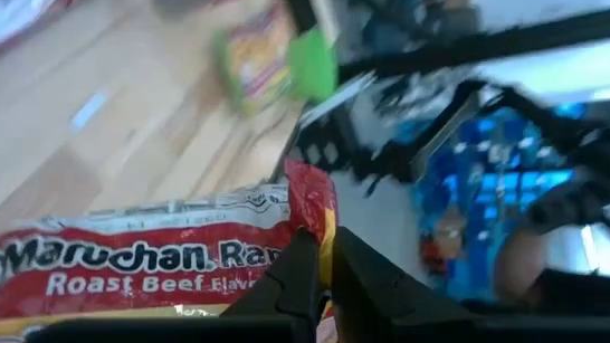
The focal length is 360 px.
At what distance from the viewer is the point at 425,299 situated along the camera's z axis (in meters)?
0.063

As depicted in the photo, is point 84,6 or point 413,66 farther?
point 413,66

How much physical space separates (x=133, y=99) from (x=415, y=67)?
46.3 cm

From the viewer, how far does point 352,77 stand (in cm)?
66.3

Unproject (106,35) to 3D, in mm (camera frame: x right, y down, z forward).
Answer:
(-170, -117, 304)

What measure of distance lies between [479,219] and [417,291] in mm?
5315

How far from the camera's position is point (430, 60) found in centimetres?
60.1

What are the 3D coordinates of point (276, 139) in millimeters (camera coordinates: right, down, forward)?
(-44, -49, 553)

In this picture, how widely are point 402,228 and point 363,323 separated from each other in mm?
4716

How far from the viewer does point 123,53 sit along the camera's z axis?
1.043 ft

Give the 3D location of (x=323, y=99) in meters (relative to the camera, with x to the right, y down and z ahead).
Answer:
(0.031, -0.123, 0.627)

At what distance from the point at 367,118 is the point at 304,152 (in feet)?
8.812

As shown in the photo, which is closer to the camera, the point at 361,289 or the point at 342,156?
the point at 361,289

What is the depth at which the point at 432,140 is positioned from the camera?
750 millimetres

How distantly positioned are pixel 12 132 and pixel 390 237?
4101mm

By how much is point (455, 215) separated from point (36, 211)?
5.288m

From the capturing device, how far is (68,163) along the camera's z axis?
0.268 meters

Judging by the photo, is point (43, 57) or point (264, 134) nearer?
point (43, 57)

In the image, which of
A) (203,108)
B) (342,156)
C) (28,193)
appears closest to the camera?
(28,193)

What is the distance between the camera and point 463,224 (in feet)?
16.298

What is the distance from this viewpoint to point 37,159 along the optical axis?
0.816 ft

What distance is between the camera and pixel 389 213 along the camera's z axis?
409.7 cm

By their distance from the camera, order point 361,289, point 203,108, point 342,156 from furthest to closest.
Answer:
point 342,156 → point 203,108 → point 361,289
